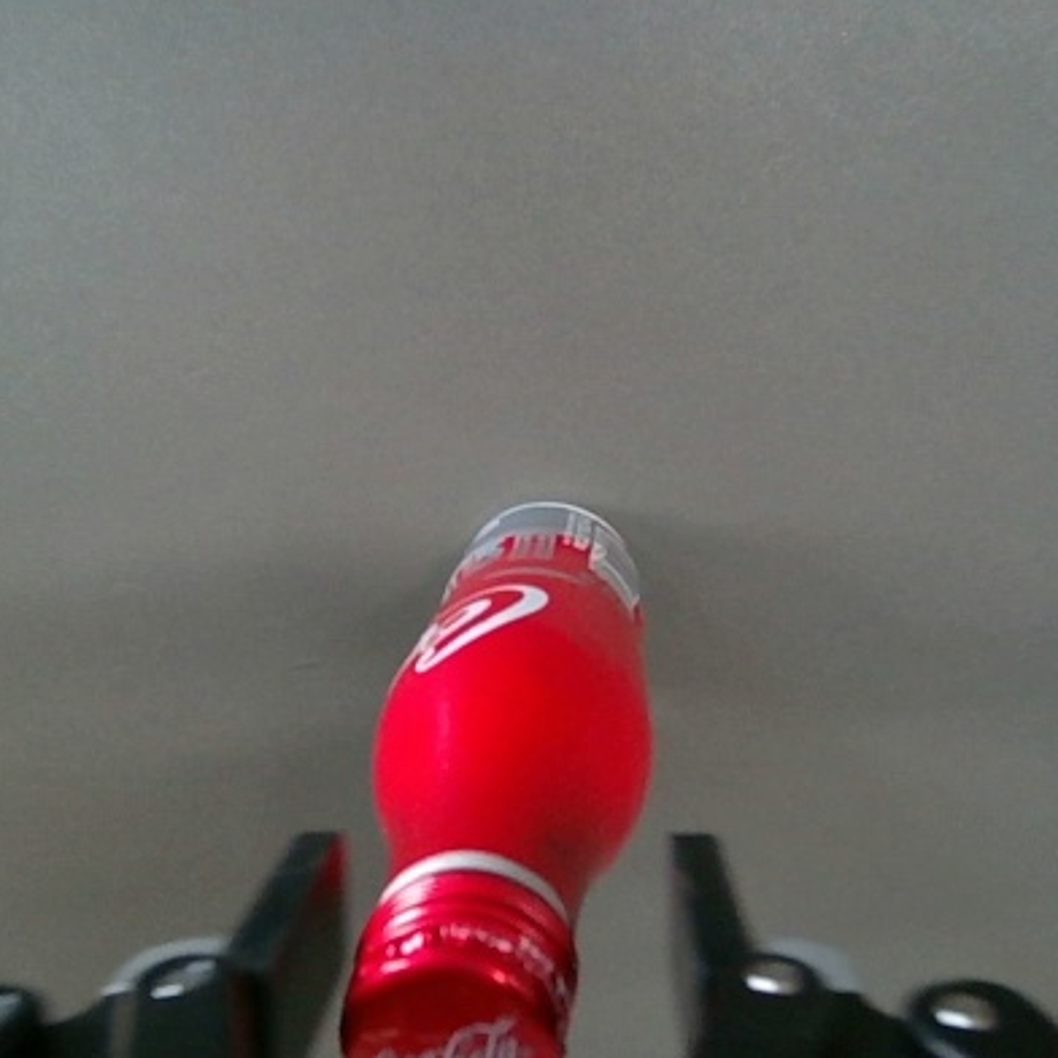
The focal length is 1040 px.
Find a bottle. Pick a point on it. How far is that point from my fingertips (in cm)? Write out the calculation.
Where the fingertips would meet: at (492, 885), depth ≈ 15.5 cm
Bottle: at (511, 762), depth ≈ 14.4 cm
Ahead = object depth − fingertip depth = 14.4 − 15.5 = -1.1 cm
Right of the fingertips ≈ 0.3 cm
Down from the fingertips ≈ -2.1 cm
Straight-line distance = √(ahead² + right² + down²) = √((-1.1)² + 0.3² + (-2.1)²) = 2.4 cm
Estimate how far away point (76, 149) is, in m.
0.269
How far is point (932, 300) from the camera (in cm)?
26.9
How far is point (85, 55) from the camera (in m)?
0.263
